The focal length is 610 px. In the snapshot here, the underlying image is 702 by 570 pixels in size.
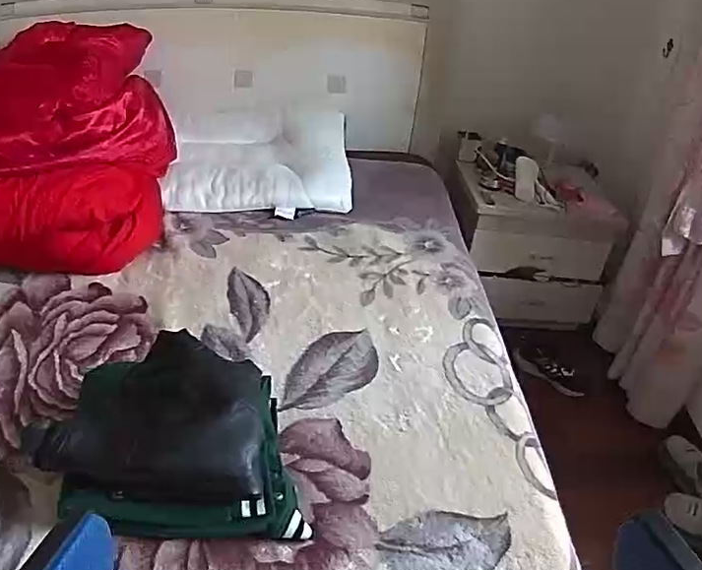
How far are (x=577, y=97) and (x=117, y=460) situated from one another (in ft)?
5.86

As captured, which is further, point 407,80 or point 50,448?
point 407,80

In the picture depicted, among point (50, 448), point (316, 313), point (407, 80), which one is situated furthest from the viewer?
point (407, 80)

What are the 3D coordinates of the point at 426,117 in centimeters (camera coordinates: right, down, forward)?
(23.5, -52.9, 184.9)

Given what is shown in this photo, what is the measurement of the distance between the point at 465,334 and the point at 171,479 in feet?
2.27

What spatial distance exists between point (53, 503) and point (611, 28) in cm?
204.4

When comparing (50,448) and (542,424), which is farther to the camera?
(542,424)

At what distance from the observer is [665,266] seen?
1805mm

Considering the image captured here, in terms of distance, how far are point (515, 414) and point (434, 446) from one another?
0.19m

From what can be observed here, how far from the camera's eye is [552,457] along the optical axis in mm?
1703

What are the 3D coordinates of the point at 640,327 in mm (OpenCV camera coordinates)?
(1000, 132, 1926)

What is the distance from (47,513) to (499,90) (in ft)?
5.64

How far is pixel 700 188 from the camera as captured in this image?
153.6 cm

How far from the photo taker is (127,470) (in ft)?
2.73

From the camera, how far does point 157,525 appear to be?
2.684 feet

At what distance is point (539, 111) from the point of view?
1.91m

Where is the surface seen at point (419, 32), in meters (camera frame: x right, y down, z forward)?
(0.198, -0.745, 1.670)

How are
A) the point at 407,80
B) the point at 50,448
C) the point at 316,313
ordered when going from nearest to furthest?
1. the point at 50,448
2. the point at 316,313
3. the point at 407,80

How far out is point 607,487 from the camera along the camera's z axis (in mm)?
1616

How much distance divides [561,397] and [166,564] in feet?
4.93

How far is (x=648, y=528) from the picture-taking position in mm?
137

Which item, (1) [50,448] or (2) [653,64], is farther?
(2) [653,64]

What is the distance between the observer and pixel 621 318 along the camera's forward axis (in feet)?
6.58
